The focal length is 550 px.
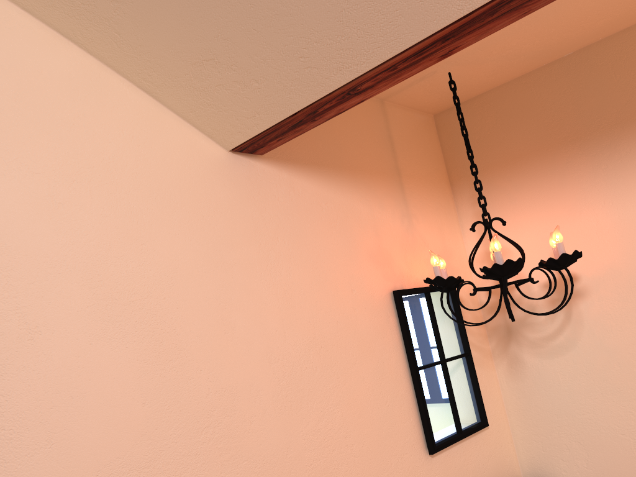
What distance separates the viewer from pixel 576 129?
231 cm

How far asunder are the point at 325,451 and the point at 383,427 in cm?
30

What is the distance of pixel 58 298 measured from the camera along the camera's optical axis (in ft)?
4.24

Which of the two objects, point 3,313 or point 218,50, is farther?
point 218,50

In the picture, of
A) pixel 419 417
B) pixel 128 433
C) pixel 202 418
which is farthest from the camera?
pixel 419 417

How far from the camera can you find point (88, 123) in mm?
1461

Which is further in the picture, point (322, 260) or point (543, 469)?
point (543, 469)

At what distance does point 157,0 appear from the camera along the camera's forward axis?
4.34 feet

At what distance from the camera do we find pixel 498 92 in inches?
101

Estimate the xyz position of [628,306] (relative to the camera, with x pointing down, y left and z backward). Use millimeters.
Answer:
(183, -1237, -2189)

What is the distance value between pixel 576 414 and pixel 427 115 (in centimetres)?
155

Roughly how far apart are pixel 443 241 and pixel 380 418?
946 millimetres

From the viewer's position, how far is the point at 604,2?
1.97 metres

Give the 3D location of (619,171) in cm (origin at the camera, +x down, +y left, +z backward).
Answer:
(-35, -121, -220)

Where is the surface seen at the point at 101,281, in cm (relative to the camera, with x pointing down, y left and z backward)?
(5, 54, -137)

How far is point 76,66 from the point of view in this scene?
1484 mm

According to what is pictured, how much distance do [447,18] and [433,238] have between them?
4.55 ft

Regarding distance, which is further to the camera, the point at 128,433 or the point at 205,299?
the point at 205,299

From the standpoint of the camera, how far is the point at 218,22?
134 centimetres

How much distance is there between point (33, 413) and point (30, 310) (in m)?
0.23

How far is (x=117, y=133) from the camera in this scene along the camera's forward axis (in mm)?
1513

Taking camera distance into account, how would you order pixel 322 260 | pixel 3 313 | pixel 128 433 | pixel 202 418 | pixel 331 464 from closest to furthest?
pixel 3 313
pixel 128 433
pixel 202 418
pixel 331 464
pixel 322 260

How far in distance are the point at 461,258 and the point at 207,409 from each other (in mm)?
1557
